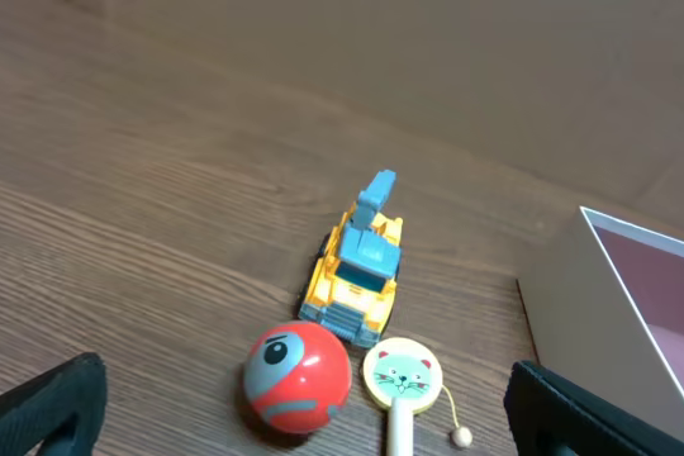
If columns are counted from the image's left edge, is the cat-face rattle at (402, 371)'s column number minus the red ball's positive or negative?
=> positive
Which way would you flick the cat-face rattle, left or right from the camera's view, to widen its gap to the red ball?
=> right
